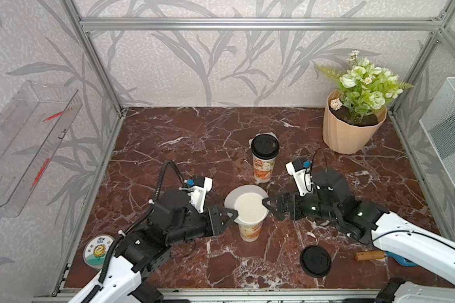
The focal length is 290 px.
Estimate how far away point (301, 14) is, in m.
0.958
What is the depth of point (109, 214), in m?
0.938
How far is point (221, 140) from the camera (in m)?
1.132
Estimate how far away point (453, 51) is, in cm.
91.4
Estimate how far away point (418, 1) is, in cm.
92.3
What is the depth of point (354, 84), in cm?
88.6
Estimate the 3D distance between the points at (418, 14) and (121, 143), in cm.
114.0
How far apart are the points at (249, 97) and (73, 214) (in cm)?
77.2
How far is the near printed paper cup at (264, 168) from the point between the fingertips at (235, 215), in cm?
21.8
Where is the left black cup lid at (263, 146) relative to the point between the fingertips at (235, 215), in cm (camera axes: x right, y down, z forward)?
8.0, -17.1, 13.7
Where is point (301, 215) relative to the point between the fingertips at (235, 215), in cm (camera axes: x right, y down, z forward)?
16.1, -1.0, -3.1
